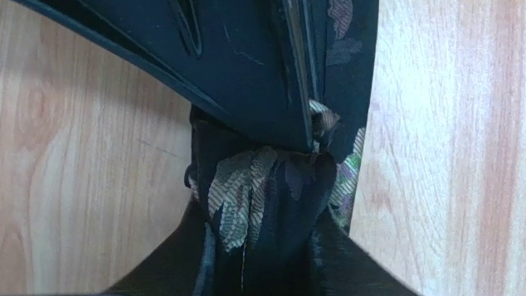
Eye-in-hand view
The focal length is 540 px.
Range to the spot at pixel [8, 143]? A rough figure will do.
159 mm
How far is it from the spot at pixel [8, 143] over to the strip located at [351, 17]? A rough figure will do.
107 mm
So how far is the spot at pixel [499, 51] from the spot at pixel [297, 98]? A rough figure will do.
80 mm
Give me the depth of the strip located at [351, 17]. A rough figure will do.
151 mm
